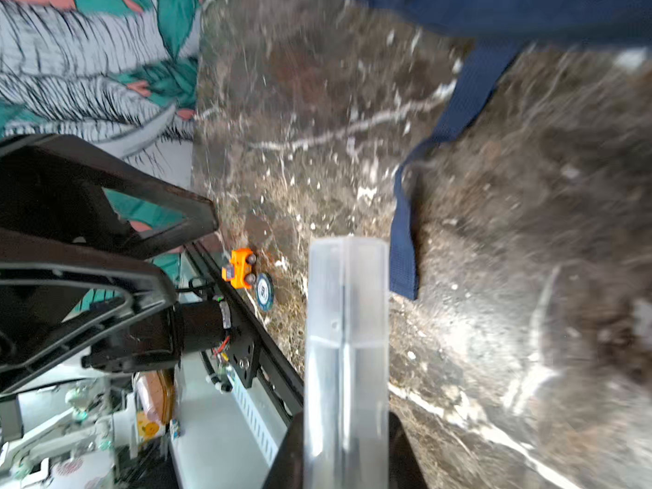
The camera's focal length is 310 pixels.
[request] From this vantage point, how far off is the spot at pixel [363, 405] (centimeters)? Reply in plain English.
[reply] 7 cm.
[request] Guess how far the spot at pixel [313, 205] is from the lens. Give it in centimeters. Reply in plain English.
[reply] Its depth is about 28 cm.
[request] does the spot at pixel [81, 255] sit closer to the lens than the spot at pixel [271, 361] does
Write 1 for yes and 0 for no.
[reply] 1
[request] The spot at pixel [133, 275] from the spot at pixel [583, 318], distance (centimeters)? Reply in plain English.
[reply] It comes to 17 cm.
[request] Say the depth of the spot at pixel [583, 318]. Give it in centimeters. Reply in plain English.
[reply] It's 12 cm away.
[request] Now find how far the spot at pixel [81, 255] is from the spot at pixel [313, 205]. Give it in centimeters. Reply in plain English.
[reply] It comes to 19 cm.
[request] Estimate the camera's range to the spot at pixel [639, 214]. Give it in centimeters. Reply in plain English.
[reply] It's about 11 cm away.
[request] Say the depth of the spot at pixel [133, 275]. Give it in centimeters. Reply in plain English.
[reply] It's about 11 cm away.
